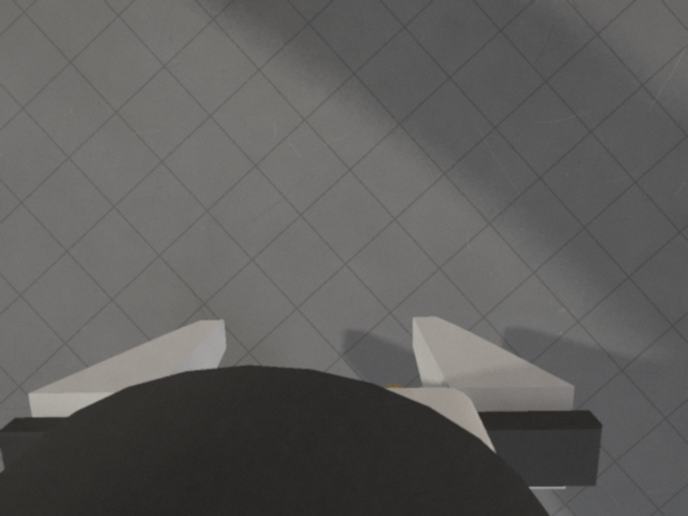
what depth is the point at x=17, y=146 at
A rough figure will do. 20 centimetres.
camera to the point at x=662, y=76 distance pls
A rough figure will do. 20 centimetres.
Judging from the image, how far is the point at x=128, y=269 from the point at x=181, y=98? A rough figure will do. 7 centimetres.
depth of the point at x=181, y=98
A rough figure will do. 20 centimetres.
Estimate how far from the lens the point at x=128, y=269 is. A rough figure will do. 20 centimetres.
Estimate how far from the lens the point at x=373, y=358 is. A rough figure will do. 20 centimetres.
